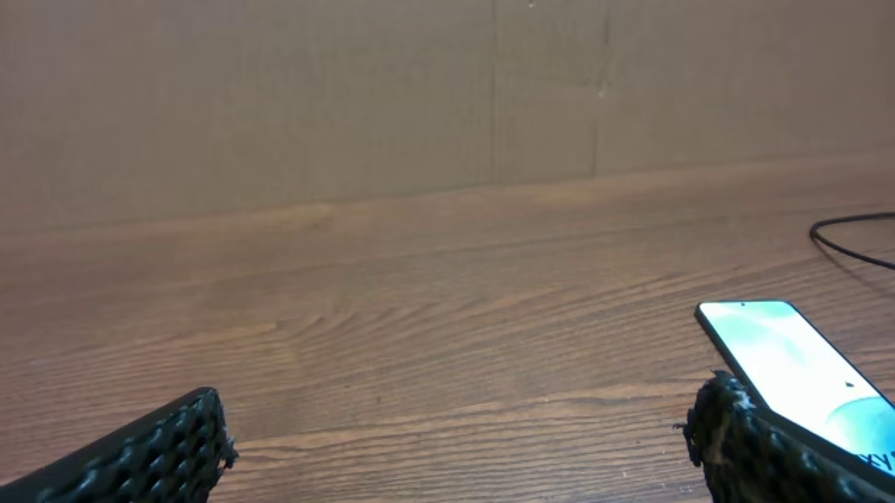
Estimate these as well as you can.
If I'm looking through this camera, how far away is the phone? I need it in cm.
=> 29.9 centimeters
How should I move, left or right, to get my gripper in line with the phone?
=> right
